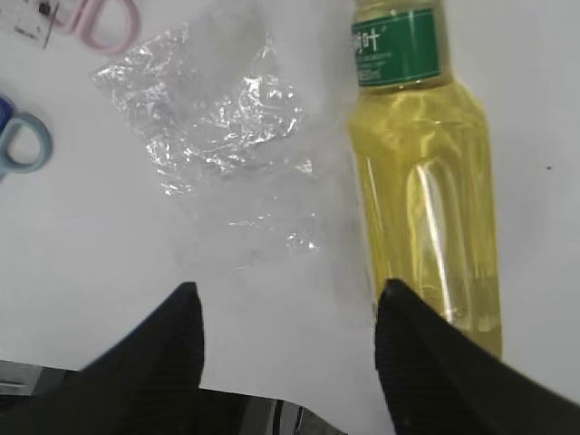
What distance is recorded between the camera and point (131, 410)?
0.220 feet

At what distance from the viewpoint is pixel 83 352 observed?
305 mm

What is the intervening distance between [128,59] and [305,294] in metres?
0.169

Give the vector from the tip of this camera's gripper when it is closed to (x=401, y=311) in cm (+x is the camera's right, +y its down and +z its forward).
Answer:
(2.5, -0.1, -2.3)

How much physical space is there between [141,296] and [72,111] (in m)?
0.120

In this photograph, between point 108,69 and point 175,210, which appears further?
point 175,210

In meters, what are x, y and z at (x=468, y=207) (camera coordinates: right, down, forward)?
(0.078, 0.003, 0.198)

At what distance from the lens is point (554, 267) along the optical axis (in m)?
0.264

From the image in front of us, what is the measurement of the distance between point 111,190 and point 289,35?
0.444 ft

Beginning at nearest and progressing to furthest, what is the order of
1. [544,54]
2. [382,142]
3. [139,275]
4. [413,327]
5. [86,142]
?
1. [413,327]
2. [382,142]
3. [544,54]
4. [86,142]
5. [139,275]

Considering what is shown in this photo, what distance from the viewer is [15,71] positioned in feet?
0.797

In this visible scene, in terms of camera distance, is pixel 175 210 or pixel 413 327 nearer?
pixel 413 327

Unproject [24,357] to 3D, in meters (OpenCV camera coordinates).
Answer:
(-0.184, 0.108, 0.309)

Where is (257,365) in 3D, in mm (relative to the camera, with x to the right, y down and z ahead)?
(-23, 111, 300)

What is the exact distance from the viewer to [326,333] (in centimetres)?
28.8

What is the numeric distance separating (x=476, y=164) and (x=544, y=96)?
74 millimetres

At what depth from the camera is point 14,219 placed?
0.272 meters

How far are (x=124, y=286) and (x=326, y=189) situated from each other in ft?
0.471

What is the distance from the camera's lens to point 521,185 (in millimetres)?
248

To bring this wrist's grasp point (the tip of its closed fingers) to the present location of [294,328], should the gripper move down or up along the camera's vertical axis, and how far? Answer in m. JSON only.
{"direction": "down", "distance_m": 0.057}

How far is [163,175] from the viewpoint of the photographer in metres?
0.257

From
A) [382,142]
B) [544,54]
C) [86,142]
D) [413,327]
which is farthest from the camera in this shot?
[86,142]

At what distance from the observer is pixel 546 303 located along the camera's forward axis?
0.272m

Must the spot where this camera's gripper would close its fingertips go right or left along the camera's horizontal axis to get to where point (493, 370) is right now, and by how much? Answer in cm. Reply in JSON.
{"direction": "right", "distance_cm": 3.6}

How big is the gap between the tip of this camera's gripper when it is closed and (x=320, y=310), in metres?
0.169

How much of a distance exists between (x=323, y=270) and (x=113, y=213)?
0.131m
